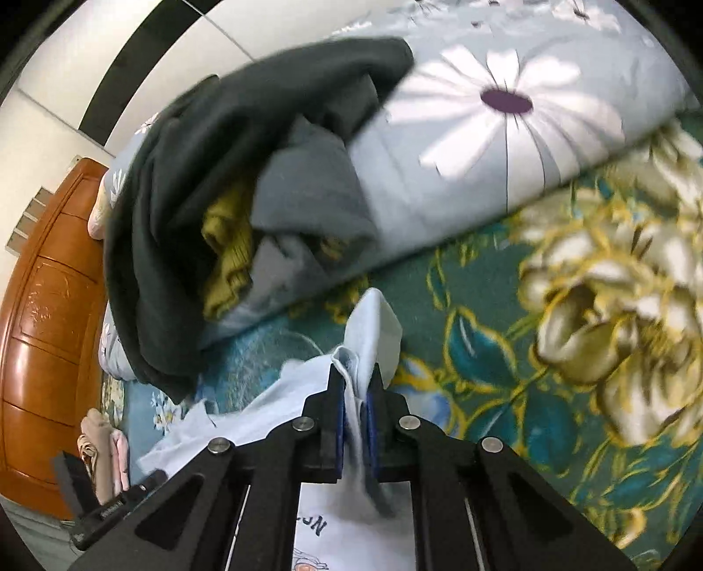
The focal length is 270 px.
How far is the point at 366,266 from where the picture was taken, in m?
About 0.205 m.
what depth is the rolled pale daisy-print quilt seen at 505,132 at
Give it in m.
Close to 0.135 m.
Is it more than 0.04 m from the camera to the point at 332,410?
Yes
